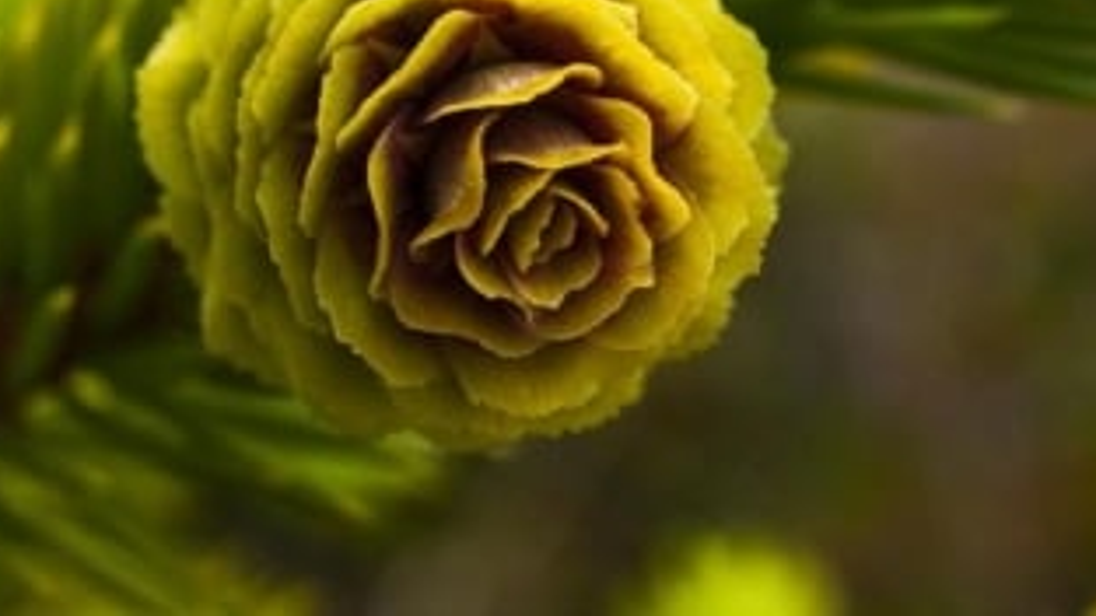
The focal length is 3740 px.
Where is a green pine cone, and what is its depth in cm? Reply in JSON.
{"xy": [456, 152], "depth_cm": 12.8}
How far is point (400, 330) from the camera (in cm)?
12.8
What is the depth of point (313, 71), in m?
0.128
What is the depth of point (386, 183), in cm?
12.7
